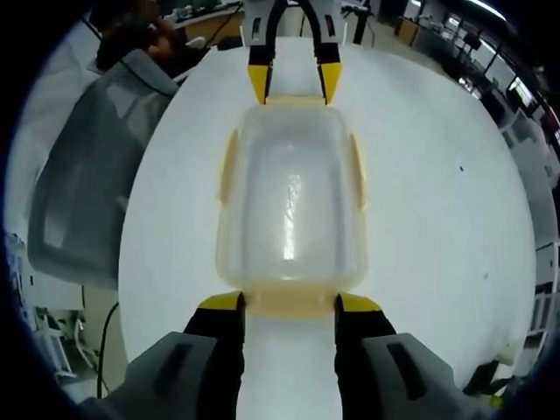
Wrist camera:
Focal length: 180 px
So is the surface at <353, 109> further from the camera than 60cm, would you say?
no

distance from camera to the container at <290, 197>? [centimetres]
21.1cm

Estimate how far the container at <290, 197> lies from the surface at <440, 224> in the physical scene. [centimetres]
21.8cm

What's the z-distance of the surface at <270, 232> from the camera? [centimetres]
19.7cm

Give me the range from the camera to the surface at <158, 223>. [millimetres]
202mm

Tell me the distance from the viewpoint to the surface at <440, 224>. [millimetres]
199mm

